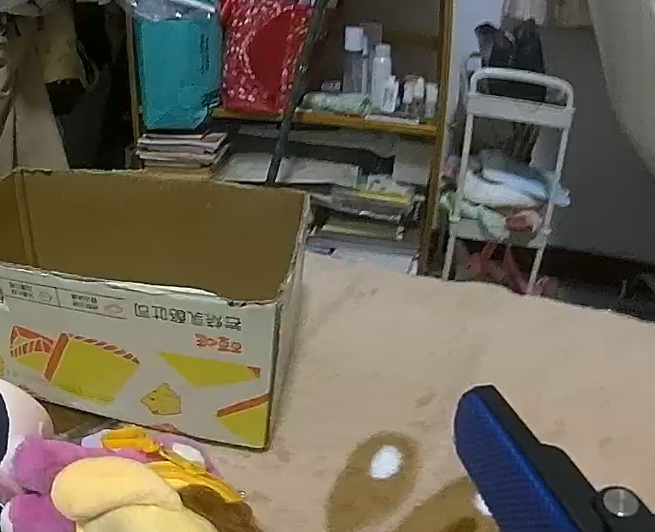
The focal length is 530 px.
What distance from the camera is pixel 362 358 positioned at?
0.408 meters

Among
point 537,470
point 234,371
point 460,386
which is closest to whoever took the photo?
point 537,470

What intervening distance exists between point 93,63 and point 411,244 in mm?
882

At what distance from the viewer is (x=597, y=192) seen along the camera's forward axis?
1.282 metres

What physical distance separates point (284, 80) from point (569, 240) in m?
0.888

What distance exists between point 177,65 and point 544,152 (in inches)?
32.28

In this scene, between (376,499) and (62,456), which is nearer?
(62,456)

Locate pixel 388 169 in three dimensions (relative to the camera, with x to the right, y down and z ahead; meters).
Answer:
(0.141, -0.216, 1.179)

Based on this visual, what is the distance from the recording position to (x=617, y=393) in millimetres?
382

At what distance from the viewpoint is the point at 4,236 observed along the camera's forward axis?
372 millimetres

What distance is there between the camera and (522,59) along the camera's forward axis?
81.1 centimetres

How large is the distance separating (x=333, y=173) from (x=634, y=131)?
2.120 ft

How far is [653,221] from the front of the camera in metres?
1.269

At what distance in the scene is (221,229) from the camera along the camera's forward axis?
1.284ft

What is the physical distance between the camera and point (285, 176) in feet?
3.781

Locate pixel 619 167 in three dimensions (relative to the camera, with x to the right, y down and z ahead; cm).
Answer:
(78.2, -24.1, 122.8)

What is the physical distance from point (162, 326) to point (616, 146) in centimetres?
130.5

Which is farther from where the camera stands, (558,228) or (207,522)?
(558,228)

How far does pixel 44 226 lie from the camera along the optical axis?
0.403 m

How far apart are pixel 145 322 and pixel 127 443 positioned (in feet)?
0.215

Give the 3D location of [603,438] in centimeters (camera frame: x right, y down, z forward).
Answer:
(20.6, 12.5, 33.6)

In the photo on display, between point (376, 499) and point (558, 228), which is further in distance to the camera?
point (558, 228)

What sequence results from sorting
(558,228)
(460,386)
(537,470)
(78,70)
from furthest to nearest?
(558,228) → (78,70) → (460,386) → (537,470)
